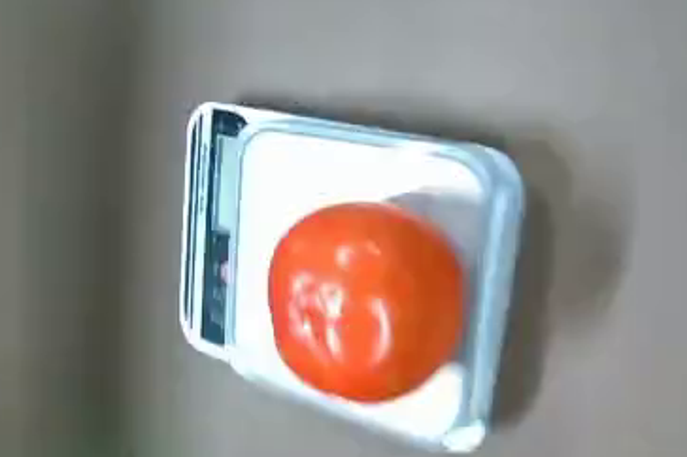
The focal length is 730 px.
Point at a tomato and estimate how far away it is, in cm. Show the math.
Position in the image: (368, 286)
Endpoints: (367, 204), (367, 401)
Span in pixels = 401 - 204 = 197 px
Actual span ~ 7.9 cm
Distance from the camera = focal length * actual span / span in pixels = 730 * 7.9 / 197 = 29.3 cm
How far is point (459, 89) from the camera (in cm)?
34.7
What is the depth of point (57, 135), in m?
0.518
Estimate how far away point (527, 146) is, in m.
0.334
